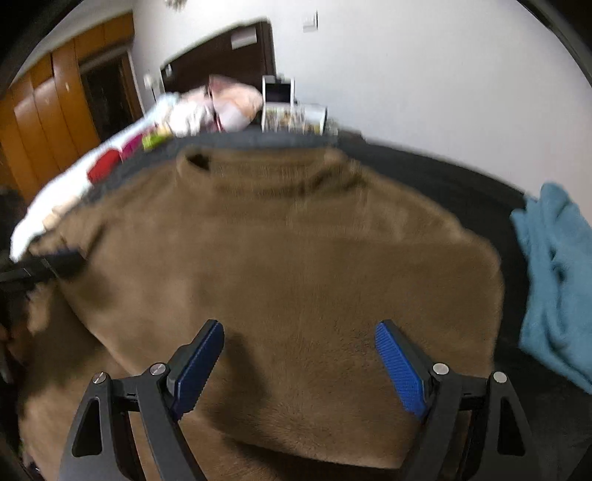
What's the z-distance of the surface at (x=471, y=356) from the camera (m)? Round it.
The surface at (x=471, y=356) sits about 0.10 metres away.
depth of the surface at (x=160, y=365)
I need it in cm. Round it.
I'd estimate 7 centimetres.
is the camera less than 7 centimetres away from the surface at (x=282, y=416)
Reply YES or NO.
NO
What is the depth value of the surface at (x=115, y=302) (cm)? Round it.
The depth is 16 centimetres.
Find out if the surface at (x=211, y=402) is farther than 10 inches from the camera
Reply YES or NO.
NO
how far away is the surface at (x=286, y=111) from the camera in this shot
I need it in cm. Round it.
Depth: 73 centimetres.
